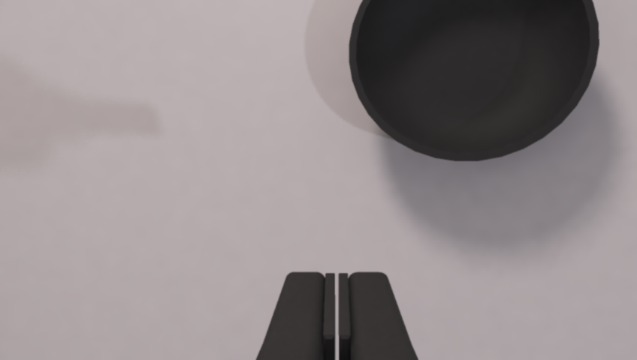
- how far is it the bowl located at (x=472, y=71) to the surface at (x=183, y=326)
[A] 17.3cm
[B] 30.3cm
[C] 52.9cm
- A
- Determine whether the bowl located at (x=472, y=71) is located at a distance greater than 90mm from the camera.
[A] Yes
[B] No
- A
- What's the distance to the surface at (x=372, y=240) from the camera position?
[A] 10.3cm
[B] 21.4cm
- B
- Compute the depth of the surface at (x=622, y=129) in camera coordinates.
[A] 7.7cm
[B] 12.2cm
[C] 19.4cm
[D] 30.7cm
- C
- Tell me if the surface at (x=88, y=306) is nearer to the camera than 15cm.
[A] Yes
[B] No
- B
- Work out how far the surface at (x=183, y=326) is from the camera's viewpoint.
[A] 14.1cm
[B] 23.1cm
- B
